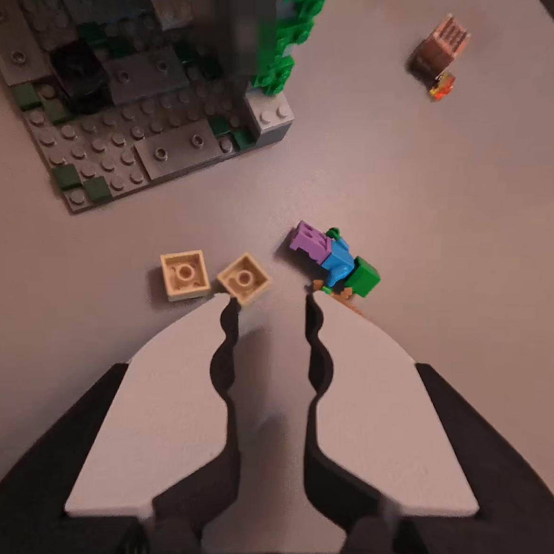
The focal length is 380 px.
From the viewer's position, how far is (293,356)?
0.17m

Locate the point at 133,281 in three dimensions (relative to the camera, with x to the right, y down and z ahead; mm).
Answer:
(-59, 3, 155)

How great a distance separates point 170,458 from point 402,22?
236mm

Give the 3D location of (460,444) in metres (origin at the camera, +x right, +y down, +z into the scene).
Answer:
(0.036, 0.033, 0.070)

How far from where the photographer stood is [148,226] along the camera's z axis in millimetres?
161

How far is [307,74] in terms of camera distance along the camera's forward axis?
19.4cm

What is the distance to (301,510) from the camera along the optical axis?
0.16 meters

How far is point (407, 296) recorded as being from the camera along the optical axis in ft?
0.63

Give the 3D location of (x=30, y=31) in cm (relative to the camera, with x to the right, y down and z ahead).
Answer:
(-9.2, -9.0, 15.3)

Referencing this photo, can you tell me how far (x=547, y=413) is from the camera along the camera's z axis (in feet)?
0.68

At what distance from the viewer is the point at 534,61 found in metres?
0.24

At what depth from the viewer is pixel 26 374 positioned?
0.453 feet

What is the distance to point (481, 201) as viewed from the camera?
21.5cm
